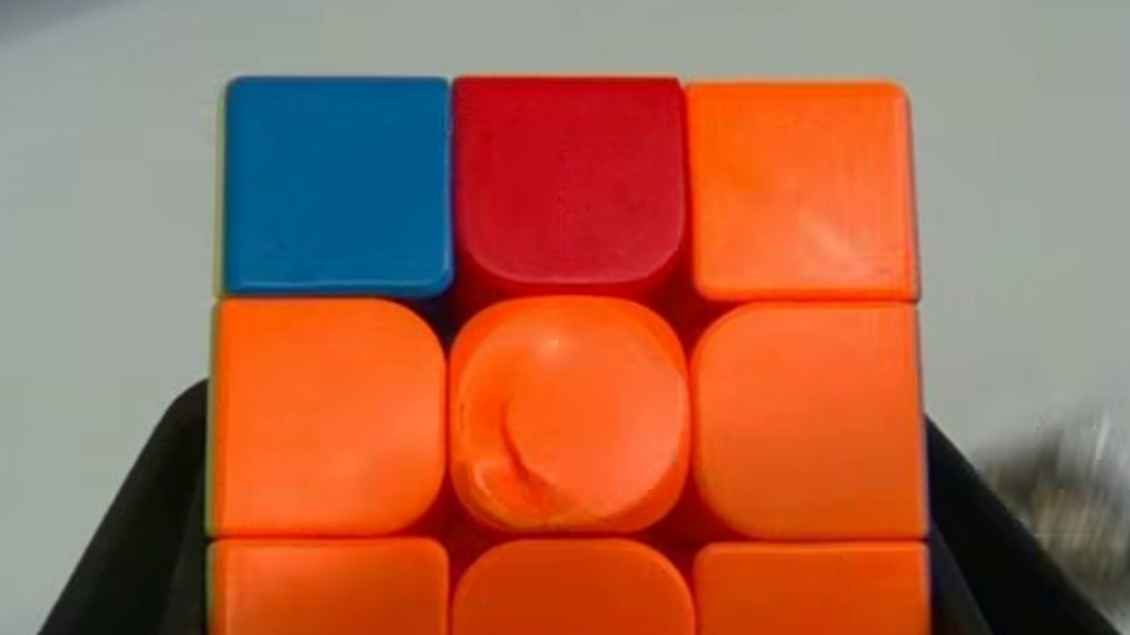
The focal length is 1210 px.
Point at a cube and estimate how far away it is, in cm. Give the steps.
Pixel: (568, 430)
Endpoints: (451, 416), (690, 416)
Size in the image = 690 - 451 = 239 px
True size ≈ 2.0 cm
Depth = focal length × true size / size in the image = 1210 × 2.0 / 239 = 10.1 cm
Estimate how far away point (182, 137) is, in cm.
31.2
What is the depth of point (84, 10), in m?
0.319
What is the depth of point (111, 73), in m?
0.316
